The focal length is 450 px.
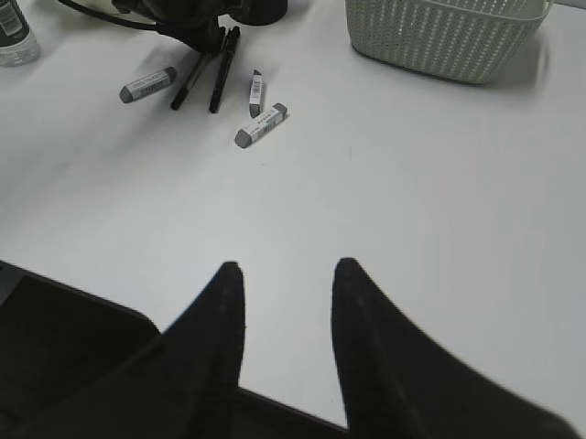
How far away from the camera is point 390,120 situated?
1.491ft

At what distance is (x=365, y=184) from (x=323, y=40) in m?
0.212

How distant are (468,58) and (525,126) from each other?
0.089m

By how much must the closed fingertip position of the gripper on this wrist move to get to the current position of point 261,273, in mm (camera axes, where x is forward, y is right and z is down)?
(236, -25, 31)

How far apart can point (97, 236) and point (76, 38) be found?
27.3cm

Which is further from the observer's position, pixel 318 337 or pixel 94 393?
pixel 318 337

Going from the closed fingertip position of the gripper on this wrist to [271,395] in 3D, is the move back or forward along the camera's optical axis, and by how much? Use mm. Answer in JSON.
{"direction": "forward", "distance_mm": 187}

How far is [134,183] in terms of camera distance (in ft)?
1.330

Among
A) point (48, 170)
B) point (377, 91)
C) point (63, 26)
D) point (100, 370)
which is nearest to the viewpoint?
point (100, 370)

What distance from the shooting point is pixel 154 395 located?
0.209 feet

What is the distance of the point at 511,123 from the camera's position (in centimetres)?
45.4

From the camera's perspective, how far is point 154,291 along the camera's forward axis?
0.349 m

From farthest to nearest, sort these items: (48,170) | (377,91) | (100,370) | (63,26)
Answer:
(63,26), (377,91), (48,170), (100,370)

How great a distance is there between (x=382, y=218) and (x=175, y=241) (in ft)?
0.578

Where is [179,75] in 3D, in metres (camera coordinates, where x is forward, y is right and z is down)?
(0.486, -0.124, -0.138)

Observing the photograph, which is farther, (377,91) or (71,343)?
(377,91)

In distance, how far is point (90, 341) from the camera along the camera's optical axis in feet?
1.075

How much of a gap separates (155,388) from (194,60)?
1.577 ft

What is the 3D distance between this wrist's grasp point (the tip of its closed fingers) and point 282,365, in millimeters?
217

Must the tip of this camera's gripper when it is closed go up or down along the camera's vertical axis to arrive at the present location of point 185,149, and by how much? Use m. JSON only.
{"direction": "up", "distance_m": 0.076}

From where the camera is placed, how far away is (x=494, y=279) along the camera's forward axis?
35.7 cm

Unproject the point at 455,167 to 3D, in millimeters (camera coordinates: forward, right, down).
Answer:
(420, 150, -33)

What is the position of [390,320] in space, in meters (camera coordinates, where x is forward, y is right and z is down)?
(0.088, 0.019, 0.023)

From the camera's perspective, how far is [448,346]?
32.7 centimetres

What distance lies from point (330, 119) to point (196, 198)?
0.516 ft

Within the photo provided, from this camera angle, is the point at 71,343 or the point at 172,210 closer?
the point at 71,343

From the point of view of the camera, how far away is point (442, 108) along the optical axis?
465 mm
